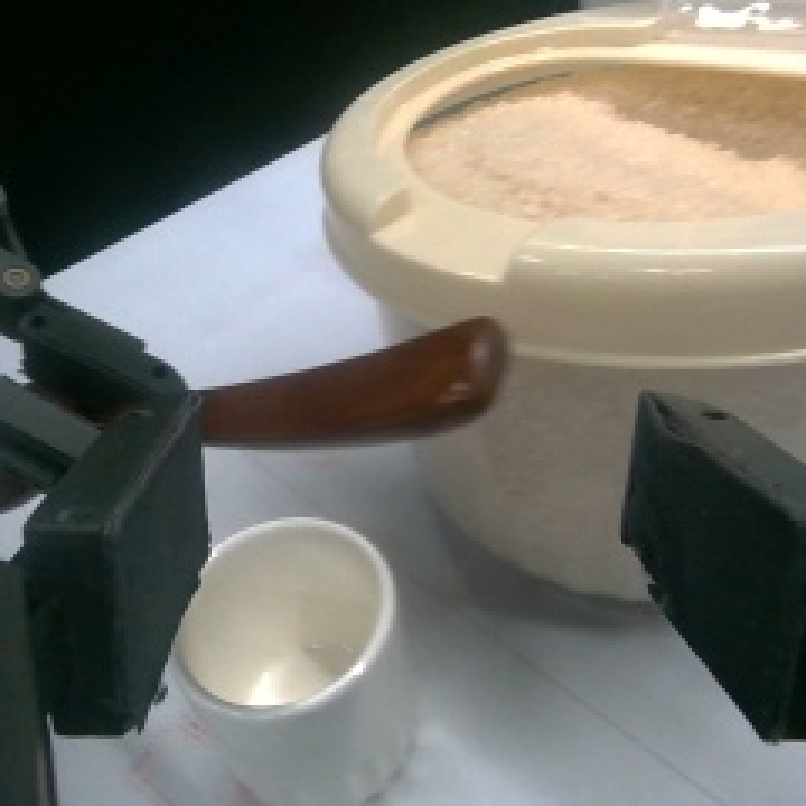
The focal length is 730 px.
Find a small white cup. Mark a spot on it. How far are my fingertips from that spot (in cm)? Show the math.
Where the fingertips would meet: pixel (409, 444), depth ≈ 11.2 cm
Small white cup: pixel (290, 653), depth ≈ 24.8 cm
Ahead = object depth - fingertip depth = 24.8 - 11.2 = 13.6 cm
Right of the fingertips ≈ -3.0 cm
Down from the fingertips ≈ 7.9 cm
Straight-line distance = √(ahead² + right² + down²) = √(13.6² + (-3.0)² + 7.9²) = 16.0 cm
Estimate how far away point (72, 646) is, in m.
0.072
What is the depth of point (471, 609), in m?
0.266
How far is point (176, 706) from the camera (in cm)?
25.7
